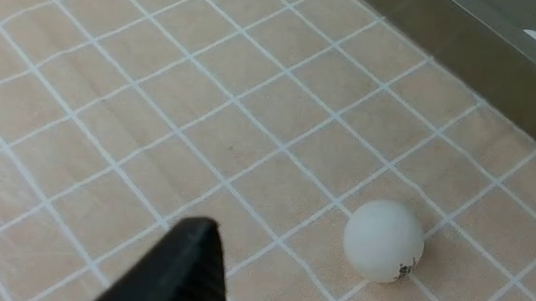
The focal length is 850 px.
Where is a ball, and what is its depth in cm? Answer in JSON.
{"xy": [381, 234], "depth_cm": 40.8}
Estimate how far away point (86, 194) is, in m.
0.454
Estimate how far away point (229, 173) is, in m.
0.470
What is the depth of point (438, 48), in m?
0.528
